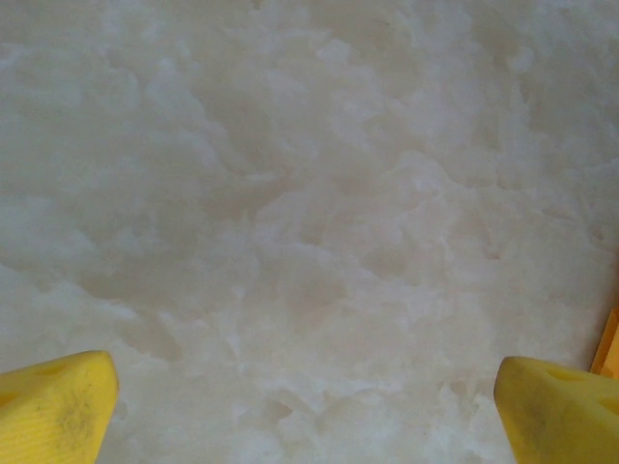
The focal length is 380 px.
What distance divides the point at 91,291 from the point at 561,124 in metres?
0.29

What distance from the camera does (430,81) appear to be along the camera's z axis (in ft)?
0.74

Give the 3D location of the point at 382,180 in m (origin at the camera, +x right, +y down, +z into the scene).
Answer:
(0.043, -0.030, 0.205)

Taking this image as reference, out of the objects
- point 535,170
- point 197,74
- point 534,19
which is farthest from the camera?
point 534,19

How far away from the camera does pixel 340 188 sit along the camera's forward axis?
0.20 meters

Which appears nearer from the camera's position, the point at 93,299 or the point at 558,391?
the point at 558,391

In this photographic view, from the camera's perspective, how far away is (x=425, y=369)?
0.638 ft

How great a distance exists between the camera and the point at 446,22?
9.27 inches

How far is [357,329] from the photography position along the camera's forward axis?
18.7 cm

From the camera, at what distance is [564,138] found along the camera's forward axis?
0.25 m

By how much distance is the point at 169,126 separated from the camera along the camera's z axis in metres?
0.18

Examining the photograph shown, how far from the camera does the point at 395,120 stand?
8.38 inches

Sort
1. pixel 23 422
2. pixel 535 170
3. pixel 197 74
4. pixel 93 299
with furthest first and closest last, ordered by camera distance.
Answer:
1. pixel 535 170
2. pixel 197 74
3. pixel 93 299
4. pixel 23 422

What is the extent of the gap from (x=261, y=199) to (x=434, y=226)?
0.10 meters

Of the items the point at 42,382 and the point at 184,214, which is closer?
the point at 42,382

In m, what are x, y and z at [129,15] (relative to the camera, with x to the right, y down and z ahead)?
(-0.083, -0.104, 0.179)

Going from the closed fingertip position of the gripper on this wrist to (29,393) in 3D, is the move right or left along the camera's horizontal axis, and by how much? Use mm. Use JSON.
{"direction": "left", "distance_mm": 51}

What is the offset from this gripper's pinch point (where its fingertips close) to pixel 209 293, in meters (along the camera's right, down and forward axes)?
(-0.043, -0.008, 0.076)

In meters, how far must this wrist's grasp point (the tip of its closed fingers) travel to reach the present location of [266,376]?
0.09

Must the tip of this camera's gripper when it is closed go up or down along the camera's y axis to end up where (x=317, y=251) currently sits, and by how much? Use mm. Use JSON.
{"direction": "up", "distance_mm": 26}

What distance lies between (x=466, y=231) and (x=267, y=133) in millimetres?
123

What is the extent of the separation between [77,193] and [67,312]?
0.05 meters

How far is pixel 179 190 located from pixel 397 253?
0.371 ft

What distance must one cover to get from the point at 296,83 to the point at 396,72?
0.06m

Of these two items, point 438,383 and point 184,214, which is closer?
point 184,214

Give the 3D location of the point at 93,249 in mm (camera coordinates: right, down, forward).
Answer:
(-88, 6, 159)

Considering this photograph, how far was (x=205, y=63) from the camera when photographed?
0.19 meters
